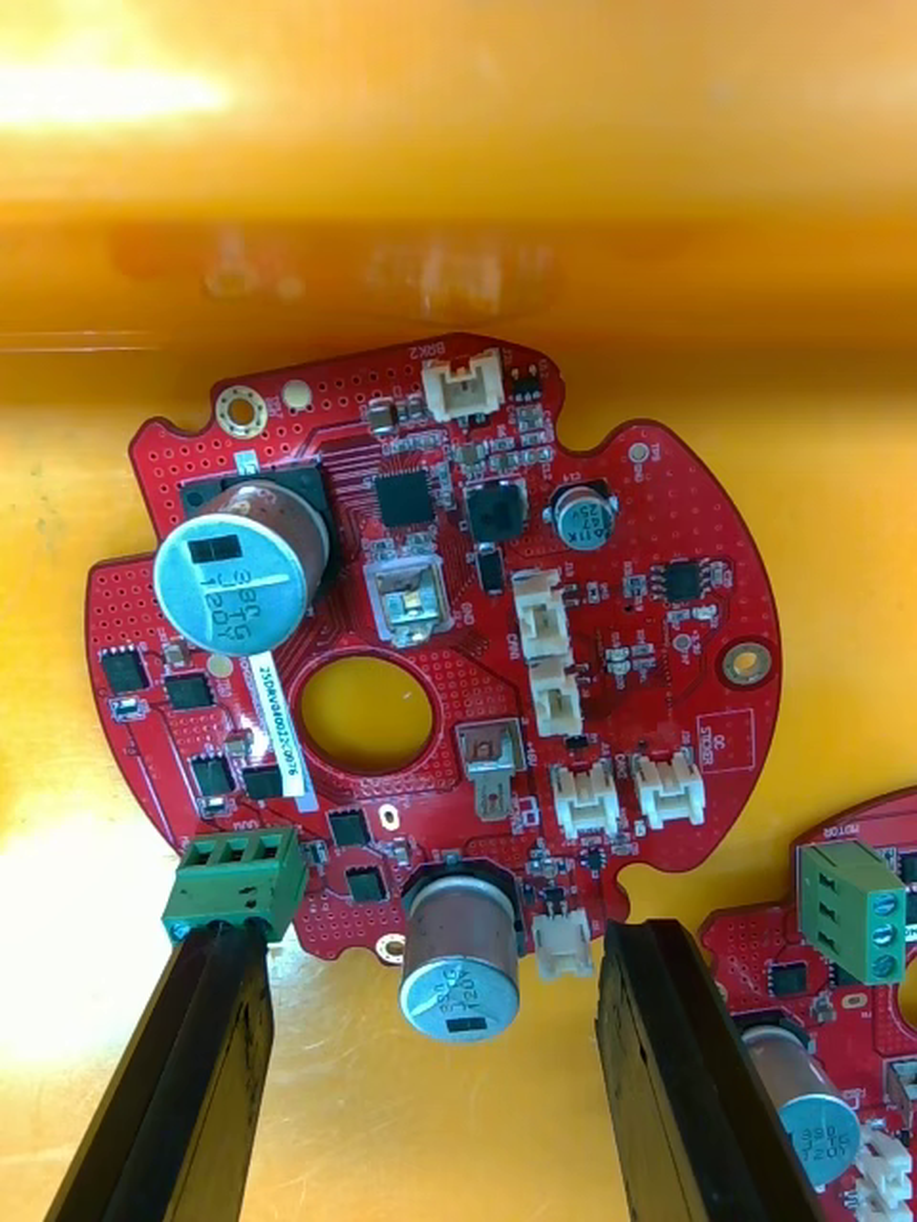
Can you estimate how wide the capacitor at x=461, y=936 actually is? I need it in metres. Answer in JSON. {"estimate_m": 0.016}
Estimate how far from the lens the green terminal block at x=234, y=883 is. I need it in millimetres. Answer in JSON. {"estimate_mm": 103}
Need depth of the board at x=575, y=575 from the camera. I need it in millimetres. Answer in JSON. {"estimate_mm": 103}
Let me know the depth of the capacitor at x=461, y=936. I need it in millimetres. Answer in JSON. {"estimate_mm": 103}
